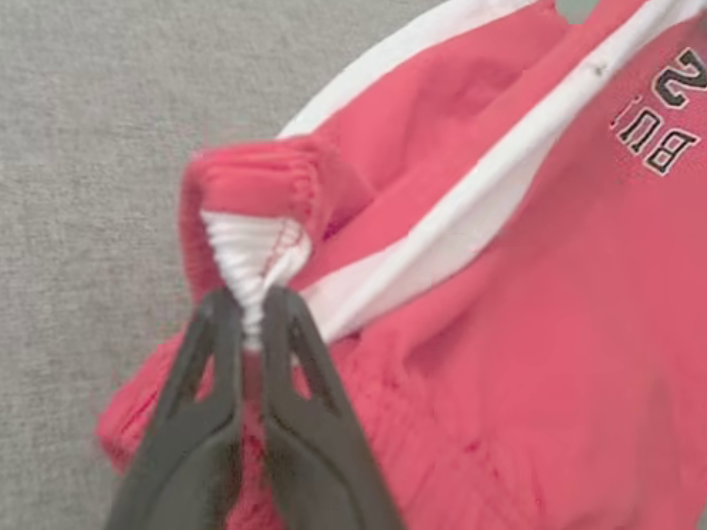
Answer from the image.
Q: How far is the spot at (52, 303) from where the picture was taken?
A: roughly 0.149 metres
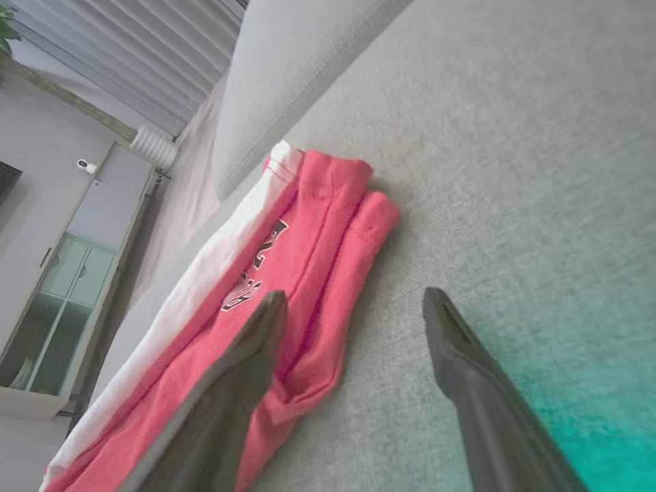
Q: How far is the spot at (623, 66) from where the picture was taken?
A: roughly 0.095 metres
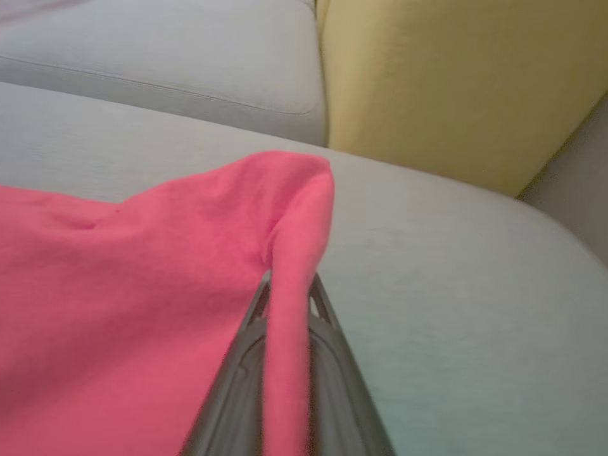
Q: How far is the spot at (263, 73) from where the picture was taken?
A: roughly 0.546 metres
